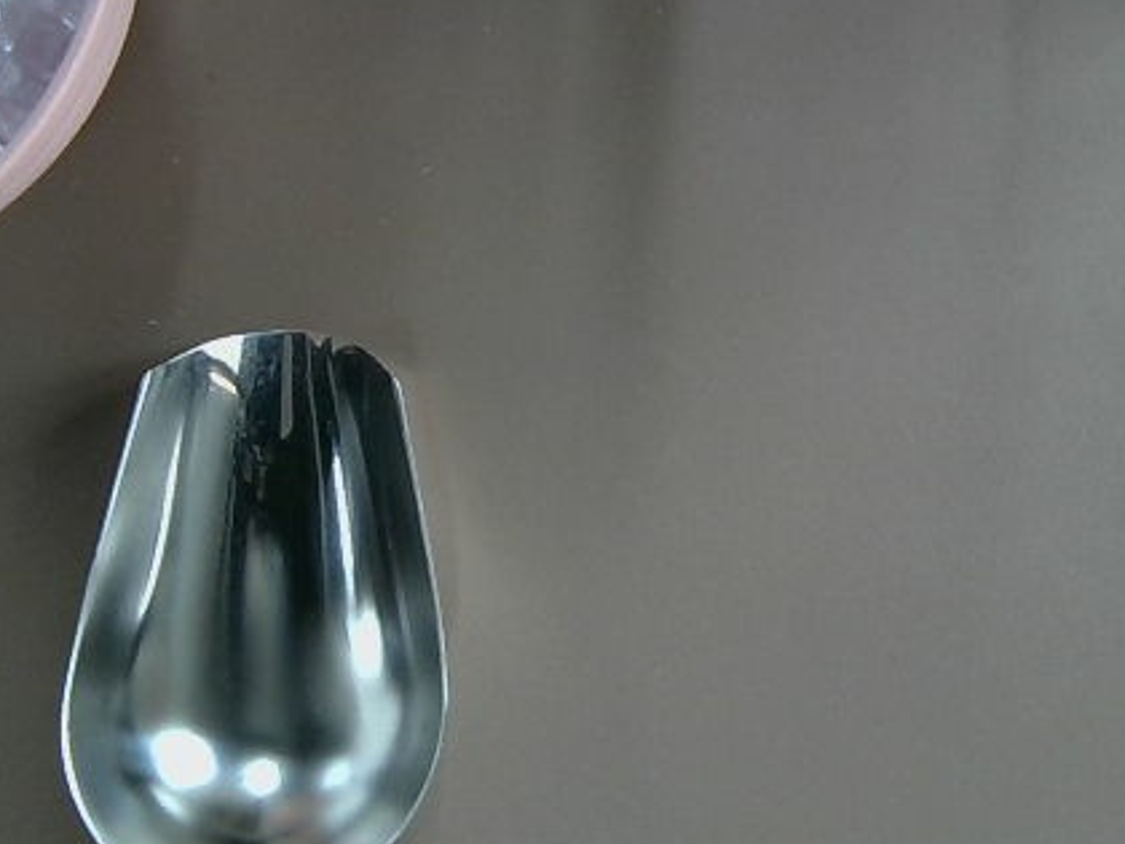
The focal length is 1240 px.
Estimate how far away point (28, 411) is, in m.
0.350
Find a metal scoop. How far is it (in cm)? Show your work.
Pixel: (255, 695)
Edges: (83, 602), (446, 686)
Size in the image = sqrt((446 - 83)**2 + (686 - 602)**2) = 373 px
Actual size ~ 9.6 cm
Depth = focal length * actual size / size in the image = 1240 * 9.6 / 373 = 31.9 cm
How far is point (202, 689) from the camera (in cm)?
32.3
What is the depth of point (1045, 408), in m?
0.365
